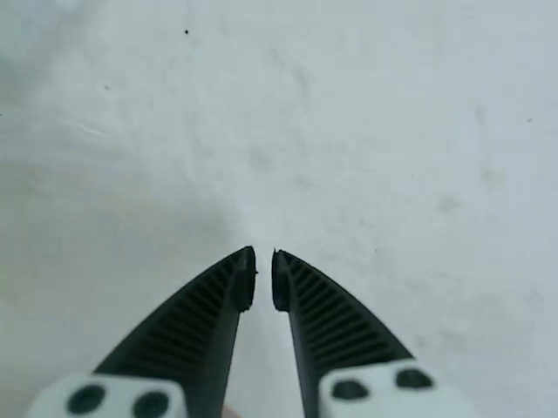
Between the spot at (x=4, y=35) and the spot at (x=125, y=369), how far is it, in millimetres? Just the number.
134

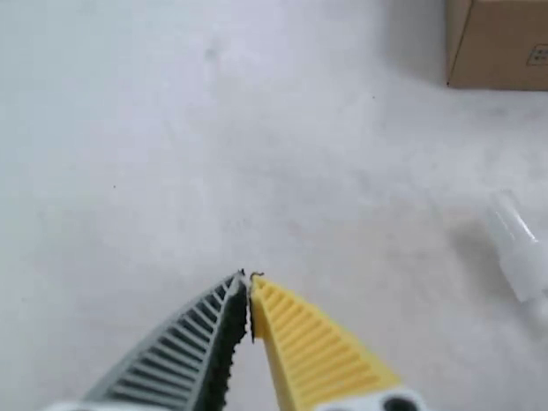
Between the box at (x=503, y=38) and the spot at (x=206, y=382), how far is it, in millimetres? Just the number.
198

